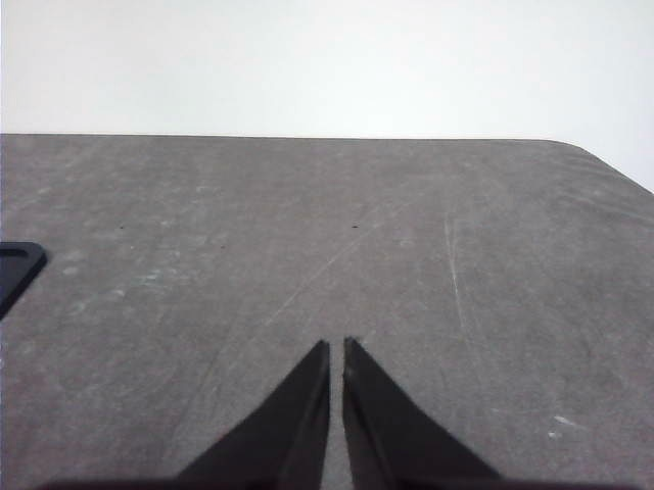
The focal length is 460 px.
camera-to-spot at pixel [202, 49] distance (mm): 638
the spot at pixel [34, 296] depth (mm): 352
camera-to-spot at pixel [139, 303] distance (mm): 350
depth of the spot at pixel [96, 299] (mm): 352
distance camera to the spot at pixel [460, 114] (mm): 713
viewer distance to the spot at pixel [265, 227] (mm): 461
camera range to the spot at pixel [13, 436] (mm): 248
